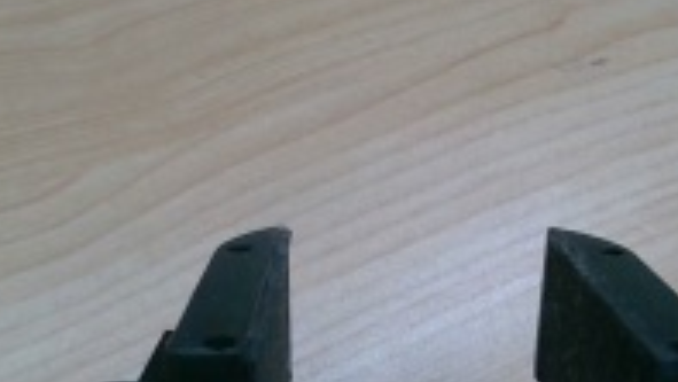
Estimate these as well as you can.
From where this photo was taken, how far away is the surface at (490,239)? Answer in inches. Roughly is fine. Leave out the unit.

7

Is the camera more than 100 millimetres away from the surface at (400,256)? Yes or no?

yes

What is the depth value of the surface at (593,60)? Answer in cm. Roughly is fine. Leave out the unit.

23

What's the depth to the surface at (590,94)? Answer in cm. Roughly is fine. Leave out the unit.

22

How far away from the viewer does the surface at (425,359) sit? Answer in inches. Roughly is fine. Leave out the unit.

6

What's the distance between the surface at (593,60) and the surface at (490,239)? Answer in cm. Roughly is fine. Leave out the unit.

8

